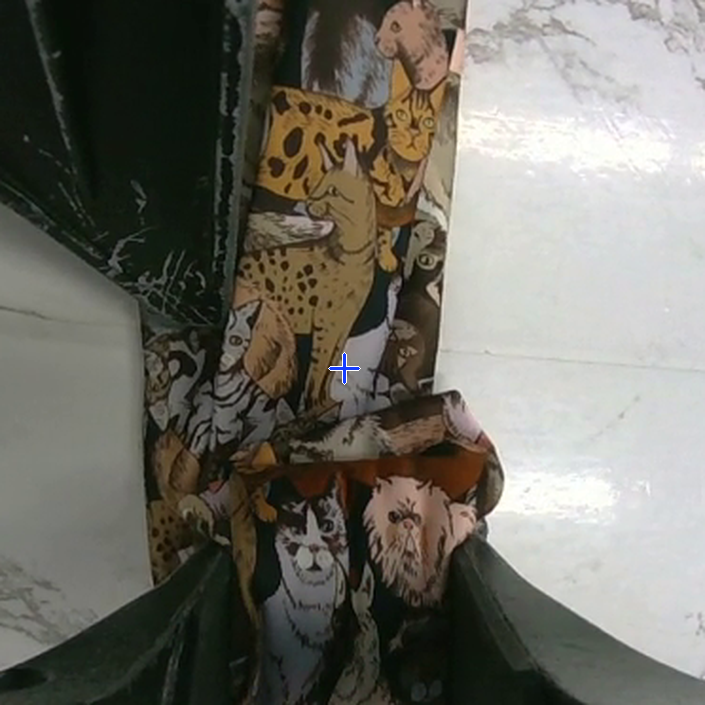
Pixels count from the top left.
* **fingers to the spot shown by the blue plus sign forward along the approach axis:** 2.5 cm
